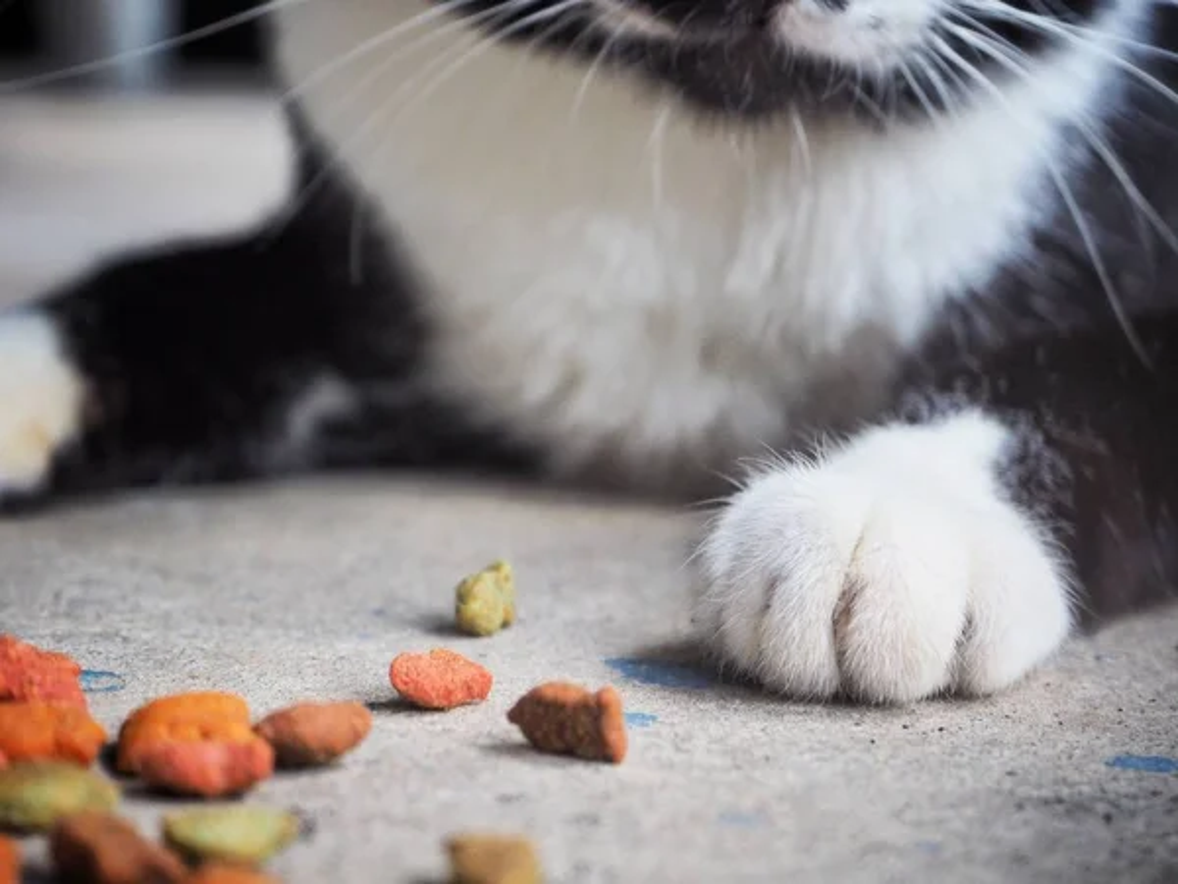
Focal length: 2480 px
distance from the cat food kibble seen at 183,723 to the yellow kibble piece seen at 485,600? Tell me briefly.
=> Approximately 5.3 centimeters.
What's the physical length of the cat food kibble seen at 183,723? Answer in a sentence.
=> My estimate is 1.2 centimeters.
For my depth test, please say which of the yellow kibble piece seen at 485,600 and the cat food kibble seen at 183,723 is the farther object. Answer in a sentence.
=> The yellow kibble piece is the farther one.
